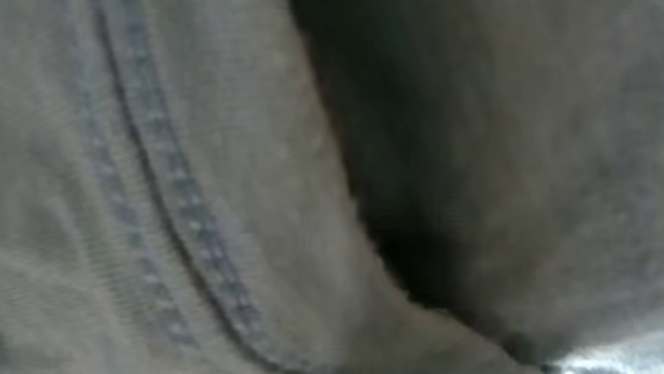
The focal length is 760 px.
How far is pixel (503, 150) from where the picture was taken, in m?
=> 0.075 m
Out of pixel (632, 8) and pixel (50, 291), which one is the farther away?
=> Pixel (50, 291)
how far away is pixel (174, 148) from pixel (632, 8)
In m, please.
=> 0.050 m
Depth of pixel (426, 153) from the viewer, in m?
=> 0.079 m
